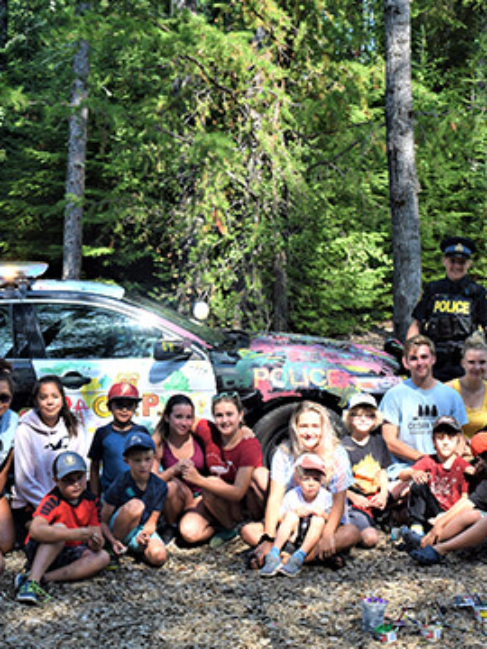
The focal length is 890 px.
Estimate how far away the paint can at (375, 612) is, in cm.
430.1
